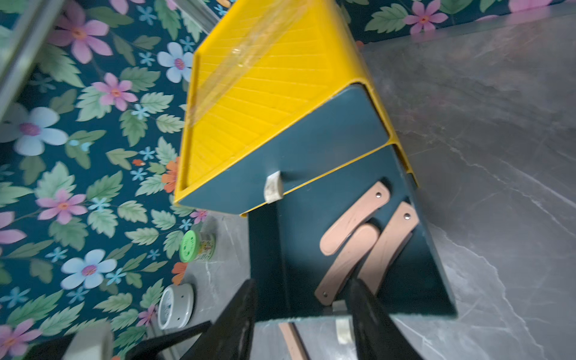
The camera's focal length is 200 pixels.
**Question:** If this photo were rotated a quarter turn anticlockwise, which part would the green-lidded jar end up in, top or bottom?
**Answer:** Bottom

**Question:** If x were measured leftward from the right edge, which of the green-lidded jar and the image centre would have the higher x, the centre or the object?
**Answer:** The object

